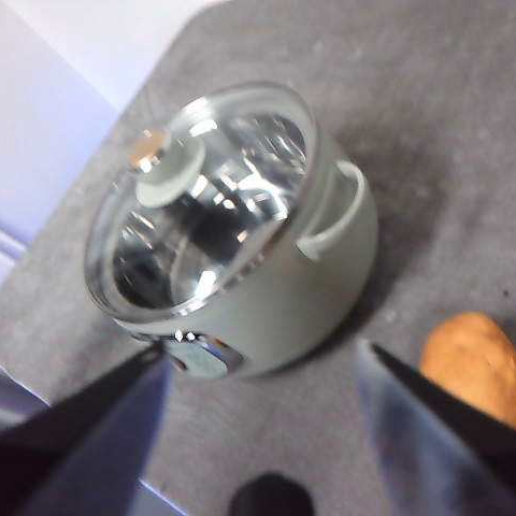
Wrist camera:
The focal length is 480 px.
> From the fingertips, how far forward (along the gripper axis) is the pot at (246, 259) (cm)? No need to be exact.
19 centimetres.
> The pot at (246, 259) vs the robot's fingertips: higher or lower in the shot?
The pot at (246, 259) is higher in the shot.
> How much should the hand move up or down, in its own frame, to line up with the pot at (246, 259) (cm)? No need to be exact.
Move the gripper 5 centimetres down.
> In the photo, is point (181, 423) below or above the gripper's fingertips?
In the photo, point (181, 423) is below the gripper's fingertips.
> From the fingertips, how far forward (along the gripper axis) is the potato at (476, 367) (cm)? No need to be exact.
13 centimetres.
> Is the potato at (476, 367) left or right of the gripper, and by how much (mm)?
Right 128 millimetres.
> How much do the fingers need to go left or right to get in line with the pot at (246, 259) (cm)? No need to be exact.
Left 1 centimetre.
